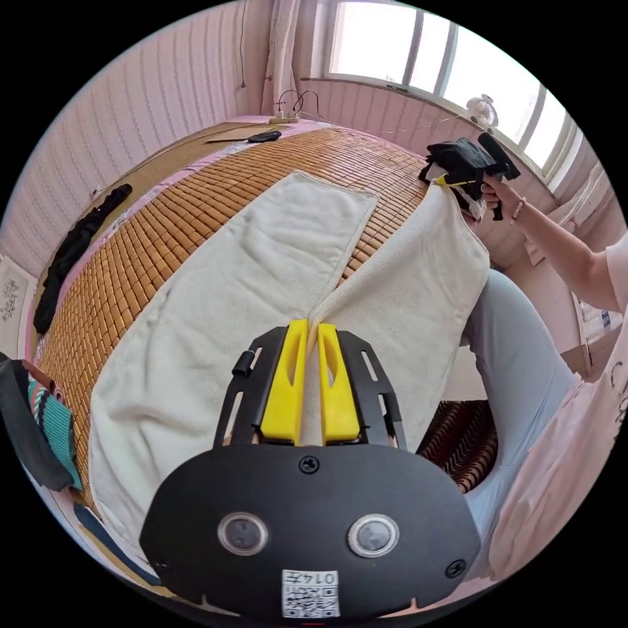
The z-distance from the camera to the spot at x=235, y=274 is 0.281 meters.
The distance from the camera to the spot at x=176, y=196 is 0.382 meters.
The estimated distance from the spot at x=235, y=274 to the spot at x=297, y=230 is 0.142 meters.
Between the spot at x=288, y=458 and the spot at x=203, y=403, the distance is 0.219 meters.
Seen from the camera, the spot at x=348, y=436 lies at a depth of 0.061 meters.
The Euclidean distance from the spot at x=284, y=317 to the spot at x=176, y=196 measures 0.541 meters.
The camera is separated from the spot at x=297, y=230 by 0.324 meters.
